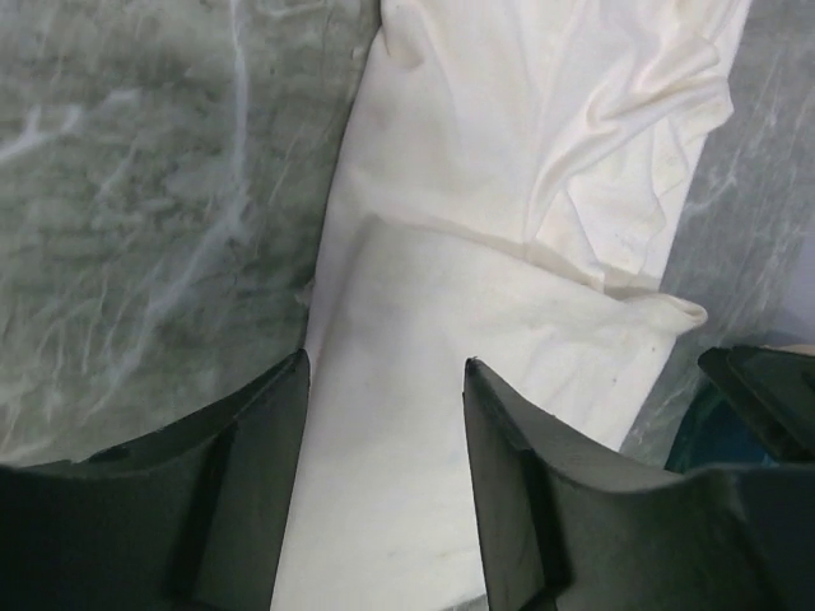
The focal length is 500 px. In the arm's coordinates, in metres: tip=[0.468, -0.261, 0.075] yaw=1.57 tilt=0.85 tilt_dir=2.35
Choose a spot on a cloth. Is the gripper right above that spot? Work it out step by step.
Cloth: pixel (525, 136)
Spot straight below the gripper: (297, 317)
Error right in the picture ≈ 0.107 m
Error up in the picture ≈ 0.066 m
Picture right, in the arm's axes = (cos(yaw), sin(yaw)) = (cos(1.57), sin(1.57)) = (0.001, 1.000)
Picture up, in the arm's axes = (-sin(yaw), cos(yaw)) = (-1.000, 0.001)
Move = error right × picture right + error up × picture up = 0.107 × (0.001, 1.000) + 0.066 × (-1.000, 0.001) = (-0.066, 0.107) m
Goal = tip + move = (0.468, -0.261) + (-0.066, 0.107) = (0.402, -0.154) m
Length of the move = √((-0.066)² + 0.107²) = 0.126 m
Lined up (within 0.02 m)? 0.126 ≥ 0.02, so no
